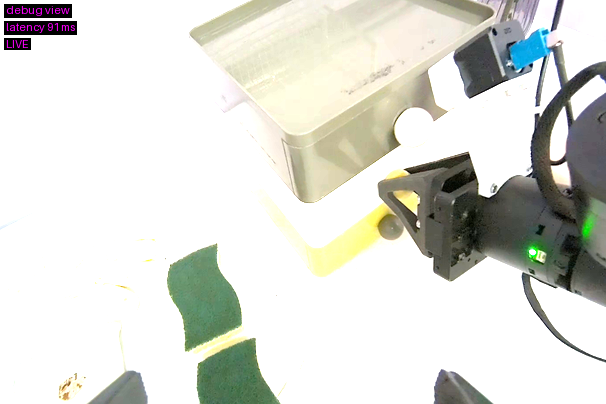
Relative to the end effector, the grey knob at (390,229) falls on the right.
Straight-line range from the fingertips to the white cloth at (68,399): thirty-seven centimetres.
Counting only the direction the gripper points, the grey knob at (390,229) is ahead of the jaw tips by twenty-four centimetres.
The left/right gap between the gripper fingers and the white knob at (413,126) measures ten centimetres right.
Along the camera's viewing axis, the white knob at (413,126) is twenty-four centimetres out.
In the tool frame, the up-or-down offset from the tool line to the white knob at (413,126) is four centimetres up.
